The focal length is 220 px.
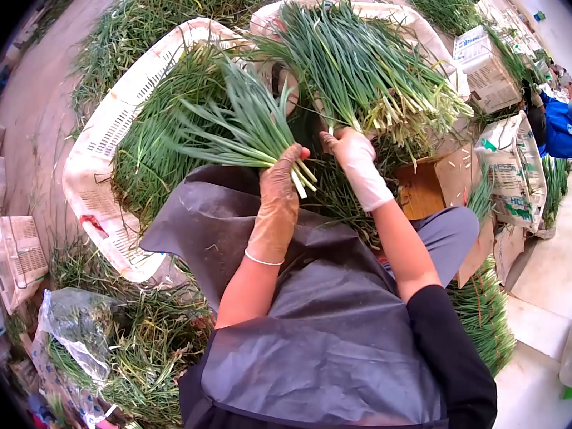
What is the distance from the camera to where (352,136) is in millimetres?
385

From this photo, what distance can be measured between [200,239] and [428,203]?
795 mm

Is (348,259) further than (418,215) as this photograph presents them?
No

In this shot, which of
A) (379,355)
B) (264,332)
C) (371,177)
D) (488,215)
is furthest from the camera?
(488,215)

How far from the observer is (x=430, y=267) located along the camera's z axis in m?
0.337

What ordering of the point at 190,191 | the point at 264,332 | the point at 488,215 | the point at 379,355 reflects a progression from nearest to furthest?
1. the point at 379,355
2. the point at 264,332
3. the point at 190,191
4. the point at 488,215

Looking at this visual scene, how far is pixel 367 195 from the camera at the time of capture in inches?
14.36

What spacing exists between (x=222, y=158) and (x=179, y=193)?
9.5cm

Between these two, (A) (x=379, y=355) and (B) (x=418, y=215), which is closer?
(A) (x=379, y=355)

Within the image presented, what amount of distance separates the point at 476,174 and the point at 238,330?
2.962 ft

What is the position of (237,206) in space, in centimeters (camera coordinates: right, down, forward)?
(-8.2, -1.4, 36.7)

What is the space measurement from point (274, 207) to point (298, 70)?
0.344m

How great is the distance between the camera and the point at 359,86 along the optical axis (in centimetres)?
41.5

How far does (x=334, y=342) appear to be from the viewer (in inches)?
8.50

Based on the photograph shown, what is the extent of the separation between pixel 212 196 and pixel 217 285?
160 mm

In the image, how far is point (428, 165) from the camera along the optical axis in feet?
2.105

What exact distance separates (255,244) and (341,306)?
6.44 inches

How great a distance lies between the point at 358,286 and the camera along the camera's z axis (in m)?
0.315

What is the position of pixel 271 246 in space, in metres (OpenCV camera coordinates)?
(-0.022, 0.049, 0.338)

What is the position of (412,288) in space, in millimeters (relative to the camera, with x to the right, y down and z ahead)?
(217, 129, 320)

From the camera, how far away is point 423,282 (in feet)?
1.029

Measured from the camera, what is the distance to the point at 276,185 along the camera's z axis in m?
0.325

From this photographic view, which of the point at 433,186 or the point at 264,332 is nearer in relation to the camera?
the point at 264,332
